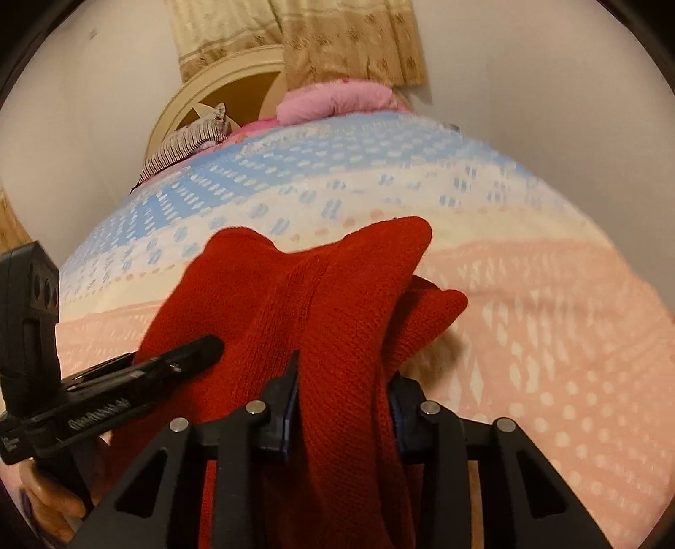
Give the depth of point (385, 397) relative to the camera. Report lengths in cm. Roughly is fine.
8cm
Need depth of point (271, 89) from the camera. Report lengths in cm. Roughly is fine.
112cm
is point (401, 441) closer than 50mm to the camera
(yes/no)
no
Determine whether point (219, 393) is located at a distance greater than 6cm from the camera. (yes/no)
yes
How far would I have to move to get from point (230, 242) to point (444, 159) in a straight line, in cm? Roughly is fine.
37cm
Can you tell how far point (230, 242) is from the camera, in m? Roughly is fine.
0.22m
